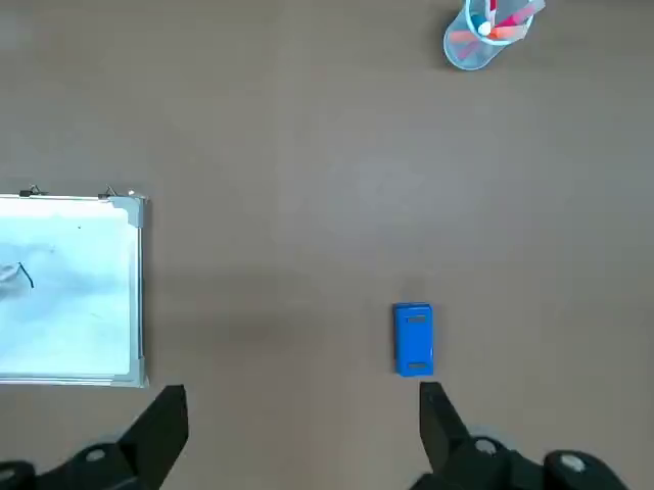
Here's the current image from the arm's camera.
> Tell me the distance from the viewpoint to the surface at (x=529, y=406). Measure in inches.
25.1
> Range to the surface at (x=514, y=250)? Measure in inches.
24.5
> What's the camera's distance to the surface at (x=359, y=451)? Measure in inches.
25.1
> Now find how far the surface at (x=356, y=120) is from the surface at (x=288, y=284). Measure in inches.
10.8
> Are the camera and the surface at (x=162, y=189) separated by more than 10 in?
yes
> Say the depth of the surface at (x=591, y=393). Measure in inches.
25.1
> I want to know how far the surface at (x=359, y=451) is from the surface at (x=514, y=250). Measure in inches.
16.1
